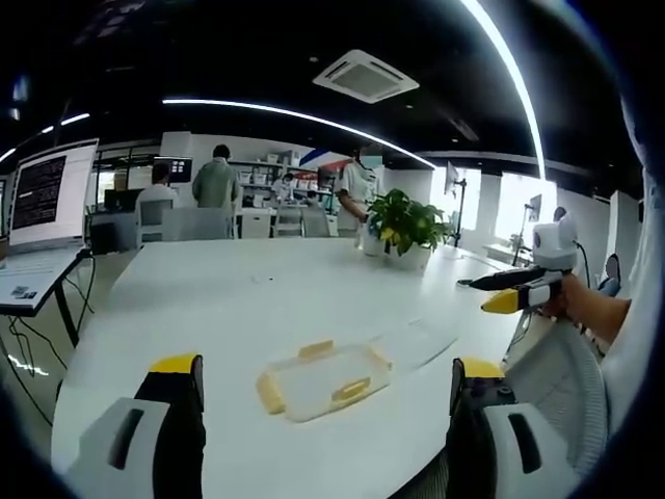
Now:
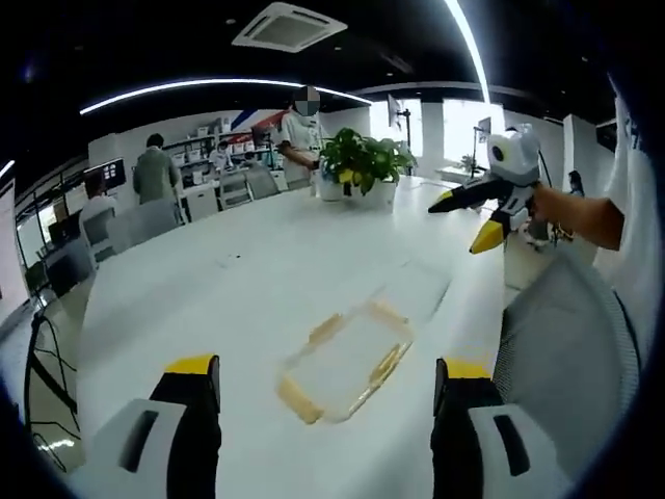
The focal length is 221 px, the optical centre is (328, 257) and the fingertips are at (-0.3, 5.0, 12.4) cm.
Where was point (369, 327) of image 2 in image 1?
[355, 360]
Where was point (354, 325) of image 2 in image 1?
[343, 357]
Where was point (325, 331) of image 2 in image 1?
[316, 352]
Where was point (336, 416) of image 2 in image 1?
[295, 417]
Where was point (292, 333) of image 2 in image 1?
[289, 347]
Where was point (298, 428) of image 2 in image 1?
[261, 415]
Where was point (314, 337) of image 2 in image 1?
[304, 353]
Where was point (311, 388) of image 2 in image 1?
[286, 390]
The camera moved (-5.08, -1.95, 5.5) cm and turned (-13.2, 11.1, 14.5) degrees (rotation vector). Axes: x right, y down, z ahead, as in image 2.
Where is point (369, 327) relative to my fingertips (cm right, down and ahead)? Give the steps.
Match in image 1: (355, 360)
Lens distortion: too large to triangulate
Estimated depth ≈ 31.2 cm
Right of the camera ≈ 6.1 cm
Down from the camera ≈ 10.5 cm
Offset = (right, down, depth) - fingertips = (6.1, 10.5, 31.2) - (-0.3, 5.0, 12.4) = (6.4, 5.5, 18.8) cm
Would closing now pinch that exact spot? no
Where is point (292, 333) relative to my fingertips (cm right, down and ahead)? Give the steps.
Match in image 1: (289, 347)
Lens distortion: too large to triangulate
Estimated depth ≈ 31.2 cm
Right of the camera ≈ -5.4 cm
Down from the camera ≈ 11.3 cm
Offset = (right, down, depth) - fingertips = (-5.4, 11.3, 31.2) - (-0.3, 5.0, 12.4) = (-5.1, 6.3, 18.8) cm
Would closing now pinch that exact spot? no
